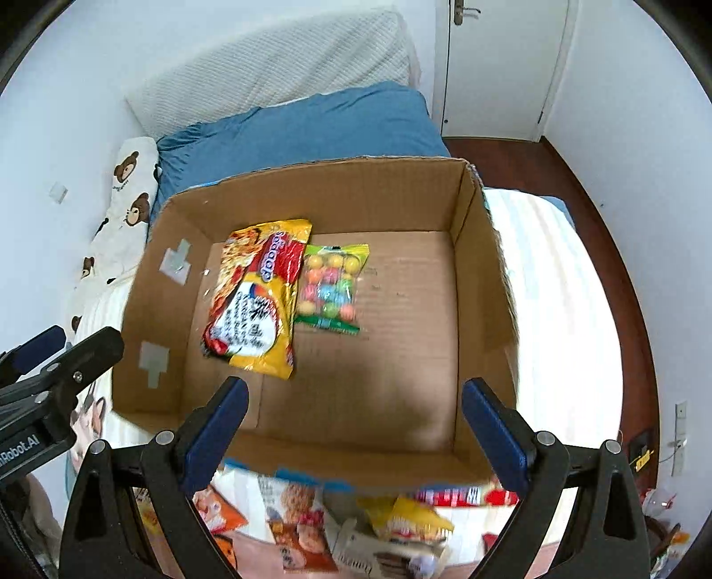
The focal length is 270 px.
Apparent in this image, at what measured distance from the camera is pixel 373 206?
26.3cm

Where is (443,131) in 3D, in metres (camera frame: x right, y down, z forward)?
(0.561, -1.067, 1.416)

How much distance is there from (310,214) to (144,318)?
0.695 feet

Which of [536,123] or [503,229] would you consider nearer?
[503,229]

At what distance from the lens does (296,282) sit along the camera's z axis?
27.3 centimetres

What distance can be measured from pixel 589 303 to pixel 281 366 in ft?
1.11

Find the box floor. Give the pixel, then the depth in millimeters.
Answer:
[378,379], 246 millimeters

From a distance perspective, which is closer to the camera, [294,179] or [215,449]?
[215,449]

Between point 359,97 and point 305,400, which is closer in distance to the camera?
point 305,400

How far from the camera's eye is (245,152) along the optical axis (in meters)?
0.91

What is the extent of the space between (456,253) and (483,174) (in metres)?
1.38

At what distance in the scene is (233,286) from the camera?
0.26 meters

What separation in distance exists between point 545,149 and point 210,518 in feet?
7.65

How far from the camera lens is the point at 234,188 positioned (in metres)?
0.24

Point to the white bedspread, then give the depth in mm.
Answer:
(556, 312), 231 mm

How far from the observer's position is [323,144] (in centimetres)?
86.3

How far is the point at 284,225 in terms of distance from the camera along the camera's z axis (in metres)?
0.28

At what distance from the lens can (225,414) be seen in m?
0.08

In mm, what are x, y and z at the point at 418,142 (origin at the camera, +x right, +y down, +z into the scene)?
(218, -540, 800)
